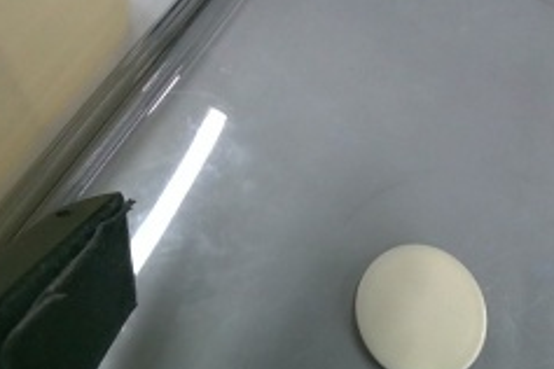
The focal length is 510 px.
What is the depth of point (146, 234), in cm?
12.8
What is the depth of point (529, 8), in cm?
18.8
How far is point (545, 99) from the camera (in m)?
0.17
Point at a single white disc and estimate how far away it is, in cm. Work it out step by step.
Location: (421, 311)
Endpoints: (371, 264), (471, 365)
Apparent span = sqrt((471 - 371)**2 + (365 - 264)**2) = 142 px
Physical span ~ 3.5 cm
Depth = focal length * physical span / apparent span = 510 * 3.5 / 142 = 12.6 cm
